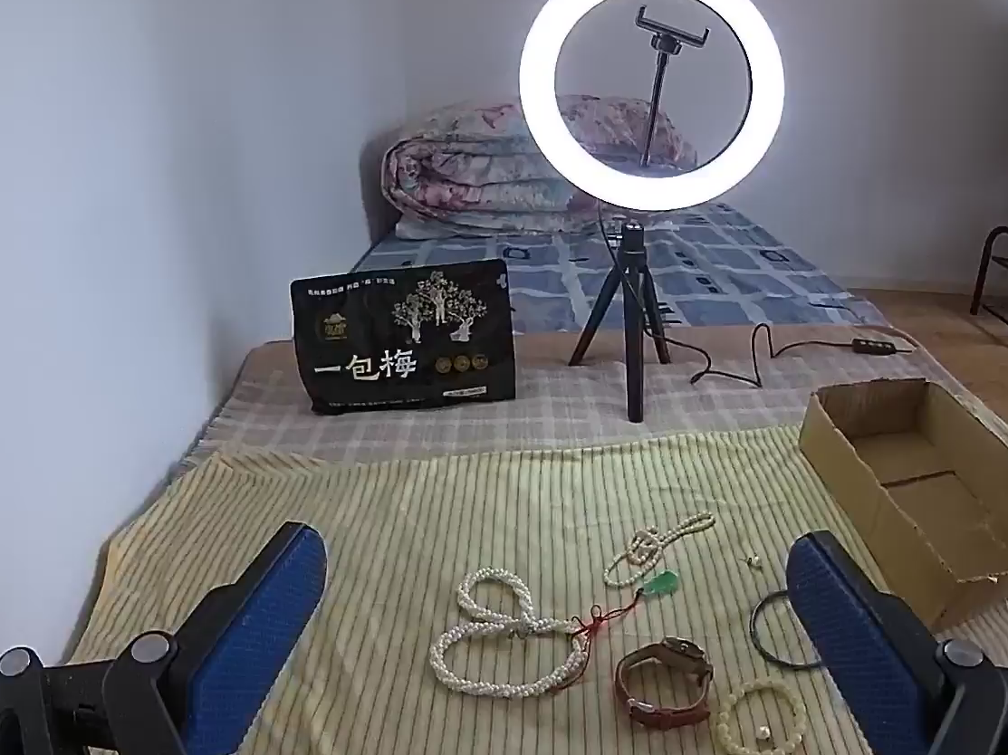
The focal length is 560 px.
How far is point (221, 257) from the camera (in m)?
0.597
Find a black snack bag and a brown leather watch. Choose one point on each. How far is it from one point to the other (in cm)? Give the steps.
Black snack bag: pixel (406, 335), depth: about 57.7 cm
Brown leather watch: pixel (664, 684), depth: about 30.6 cm
Gap in the image plane: about 32.6 cm
Depth gap = 57.7 - 30.6 = 27.1 cm
Distance = sqrt(gap in the image plane^2 + depth gap^2) = sqrt(32.6^2 + 27.1^2) = 42.4 cm
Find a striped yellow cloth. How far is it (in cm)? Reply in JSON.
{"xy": [388, 752], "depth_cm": 26.1}
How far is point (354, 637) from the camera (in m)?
0.332
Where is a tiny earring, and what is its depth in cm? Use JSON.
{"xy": [752, 559], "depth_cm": 39.1}
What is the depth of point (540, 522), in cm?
44.2
